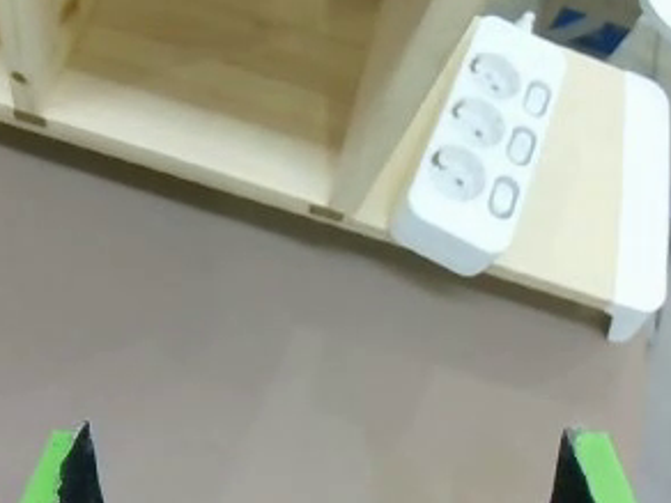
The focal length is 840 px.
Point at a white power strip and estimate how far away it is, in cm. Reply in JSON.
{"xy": [458, 217], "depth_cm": 48.3}
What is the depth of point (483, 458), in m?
0.521
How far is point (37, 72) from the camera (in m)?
0.455
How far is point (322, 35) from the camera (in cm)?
54.4
